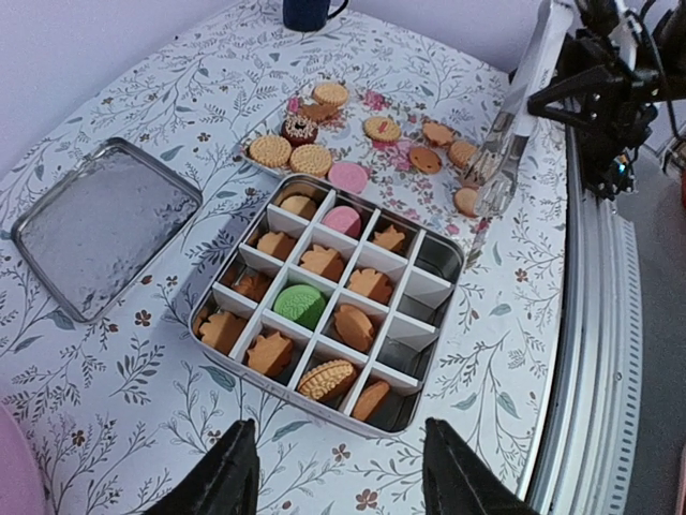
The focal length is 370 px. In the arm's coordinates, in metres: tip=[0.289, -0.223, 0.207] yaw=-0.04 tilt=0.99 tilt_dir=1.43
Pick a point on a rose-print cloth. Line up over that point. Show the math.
Rose-print cloth: pixel (118, 402)
Going straight down, the gripper lands at: (303, 444)
Gap right in the image ≈ -0.162 m
Gap up in the image ≈ 0.016 m
Image right, in the arm's axes = (cos(yaw), sin(yaw)) = (cos(-0.04), sin(-0.04)) = (0.999, -0.040)
Image up, in the arm's axes = (-sin(yaw), cos(yaw)) = (0.040, 0.999)
Move = gap right × image right + gap up × image up = -0.162 × (0.999, -0.040) + 0.016 × (0.040, 0.999) = (-0.161, 0.022) m
Target = tip + move = (0.289, -0.223) + (-0.161, 0.022) = (0.128, -0.201) m
Distance to move = √((-0.161)² + 0.022²) = 0.162 m
Lined up before the move (within 0.02 m)? 0.162 ≥ 0.02, so no
